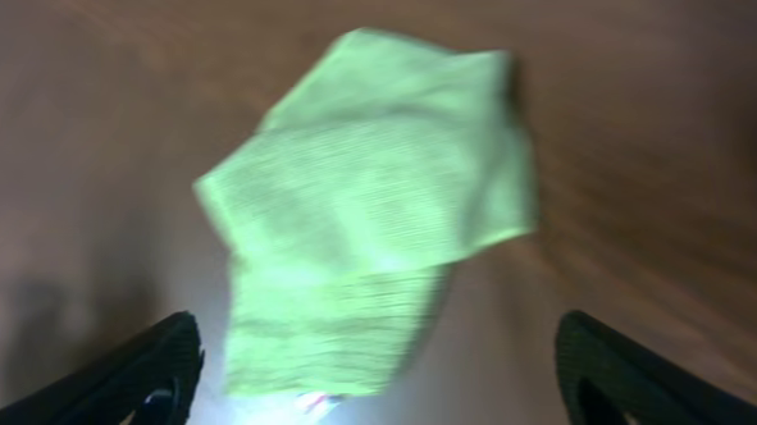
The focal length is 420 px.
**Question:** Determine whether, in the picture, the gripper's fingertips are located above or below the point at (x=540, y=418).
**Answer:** Above

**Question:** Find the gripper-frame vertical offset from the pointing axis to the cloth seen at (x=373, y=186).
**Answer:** Down by 2.7cm

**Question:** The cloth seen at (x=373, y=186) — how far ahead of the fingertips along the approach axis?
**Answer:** About 15.3cm

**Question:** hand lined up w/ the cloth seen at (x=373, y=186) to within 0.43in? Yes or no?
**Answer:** No

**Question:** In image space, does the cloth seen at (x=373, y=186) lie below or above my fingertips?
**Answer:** Above

